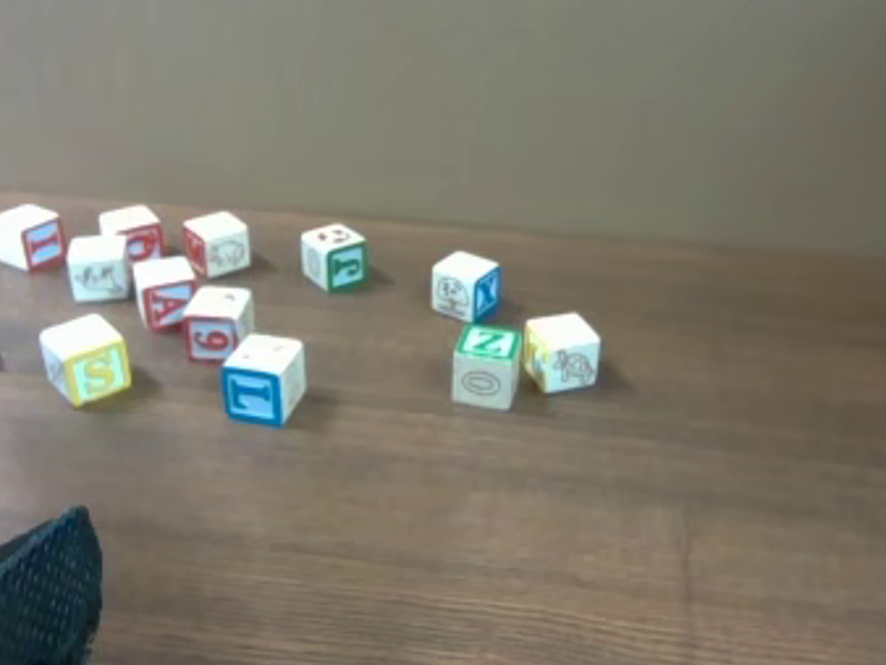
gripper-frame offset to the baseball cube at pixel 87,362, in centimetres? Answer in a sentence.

Measured from the fingertips in gripper coordinates, the baseball cube at pixel 87,362 lies 21.0cm to the left, 14.9cm down and 28.0cm forward.

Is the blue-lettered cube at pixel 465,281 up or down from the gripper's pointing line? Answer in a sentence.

For pointing at the blue-lettered cube at pixel 465,281, the required vertical shift in the gripper frame is down.

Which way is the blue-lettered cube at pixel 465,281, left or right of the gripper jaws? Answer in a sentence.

Relative to my fingers, the blue-lettered cube at pixel 465,281 is on my left.

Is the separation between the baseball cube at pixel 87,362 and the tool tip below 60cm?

yes

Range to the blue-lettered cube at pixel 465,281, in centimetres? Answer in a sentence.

The blue-lettered cube at pixel 465,281 sits 50.6cm from the camera.

